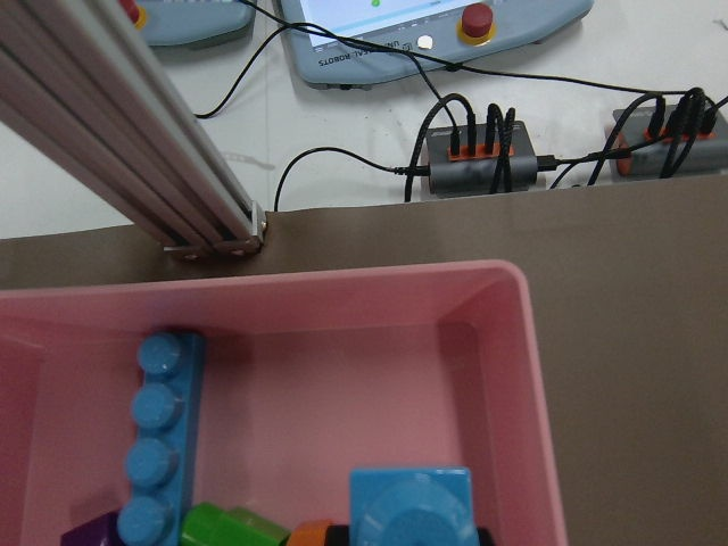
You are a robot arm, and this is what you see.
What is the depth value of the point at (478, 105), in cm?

approx. 52.0 cm

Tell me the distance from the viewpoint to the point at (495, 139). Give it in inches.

approx. 18.6 in

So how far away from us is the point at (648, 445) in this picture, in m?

approx. 0.323 m

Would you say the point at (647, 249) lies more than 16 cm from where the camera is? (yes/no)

yes

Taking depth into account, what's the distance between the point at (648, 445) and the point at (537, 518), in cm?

approx. 11.9 cm

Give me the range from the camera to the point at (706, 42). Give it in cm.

approx. 52.2 cm

